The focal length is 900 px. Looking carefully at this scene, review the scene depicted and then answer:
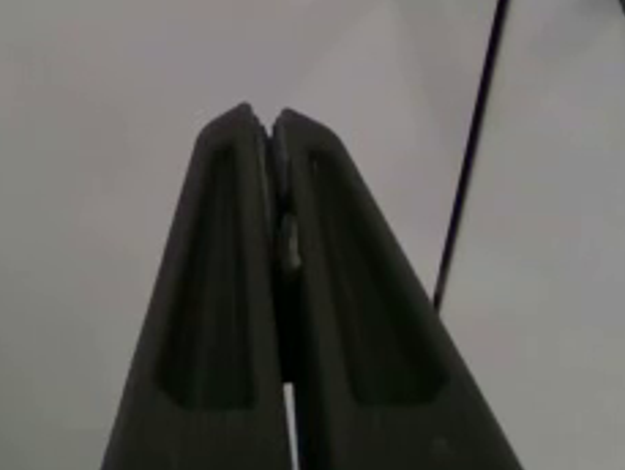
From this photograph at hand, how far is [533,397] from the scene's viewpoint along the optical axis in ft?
1.584

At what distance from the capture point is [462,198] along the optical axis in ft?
1.321

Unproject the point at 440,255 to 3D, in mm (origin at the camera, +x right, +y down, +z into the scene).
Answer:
(57, 9, 424)

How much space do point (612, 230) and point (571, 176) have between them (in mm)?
36

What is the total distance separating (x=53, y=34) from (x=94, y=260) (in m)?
0.133

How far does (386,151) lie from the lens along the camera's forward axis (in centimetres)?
38.4

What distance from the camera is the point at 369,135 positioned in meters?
0.379

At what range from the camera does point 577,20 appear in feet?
1.111

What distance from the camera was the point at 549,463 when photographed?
0.517m

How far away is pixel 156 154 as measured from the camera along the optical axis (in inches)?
15.58

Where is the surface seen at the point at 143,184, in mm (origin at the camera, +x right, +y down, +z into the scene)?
(-80, -23, 408)

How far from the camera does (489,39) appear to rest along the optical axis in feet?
1.152

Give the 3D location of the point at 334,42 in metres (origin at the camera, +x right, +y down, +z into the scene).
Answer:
(0.007, -0.076, 0.349)

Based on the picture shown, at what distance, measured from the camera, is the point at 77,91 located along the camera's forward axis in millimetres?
376
